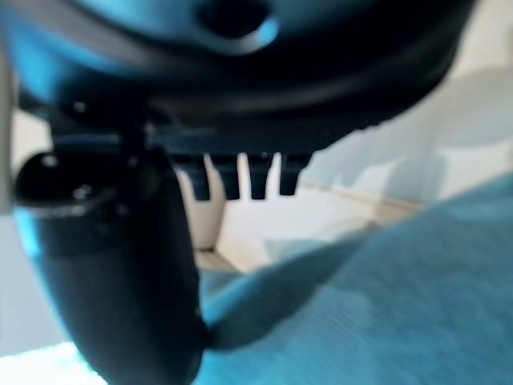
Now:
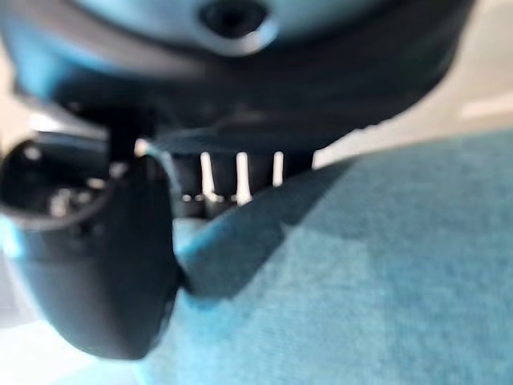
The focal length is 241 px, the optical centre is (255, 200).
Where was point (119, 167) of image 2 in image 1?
moved
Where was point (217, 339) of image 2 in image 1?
out of view
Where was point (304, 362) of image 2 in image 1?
out of view
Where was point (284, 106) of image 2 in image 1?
on the gripper
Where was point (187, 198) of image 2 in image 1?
out of view
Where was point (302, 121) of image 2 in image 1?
on the gripper
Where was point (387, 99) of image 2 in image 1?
on the gripper
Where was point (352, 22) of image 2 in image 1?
on the gripper
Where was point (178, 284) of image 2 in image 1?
on the gripper
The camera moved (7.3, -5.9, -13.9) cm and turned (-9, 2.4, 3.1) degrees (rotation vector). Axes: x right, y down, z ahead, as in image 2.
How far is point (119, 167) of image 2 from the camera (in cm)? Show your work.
Match in image 1: it moved, so can't triangulate
Estimated depth ≈ 6.0 cm
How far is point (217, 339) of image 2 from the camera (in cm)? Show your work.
Match in image 1: out of view, so can't triangulate
Estimated depth ≈ 8.2 cm
